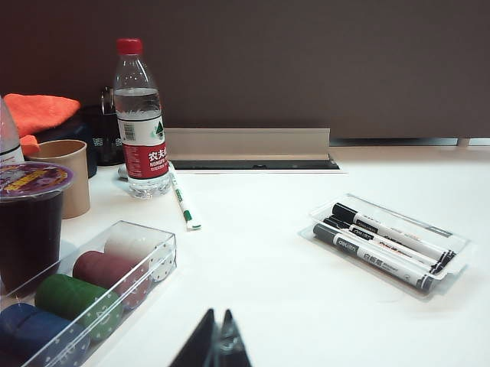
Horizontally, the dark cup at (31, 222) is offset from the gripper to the left.
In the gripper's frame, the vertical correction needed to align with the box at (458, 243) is 6.4 inches down.
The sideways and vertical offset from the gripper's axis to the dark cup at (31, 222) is 7.5 inches left and 4.0 inches down.
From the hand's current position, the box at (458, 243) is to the right.
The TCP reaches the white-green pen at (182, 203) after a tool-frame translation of 3.8 inches left, 7.6 inches down and 14.5 inches forward.
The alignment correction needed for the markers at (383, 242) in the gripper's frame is 6.2 inches right and 6.8 inches down.
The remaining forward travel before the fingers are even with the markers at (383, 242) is 10.0 inches.
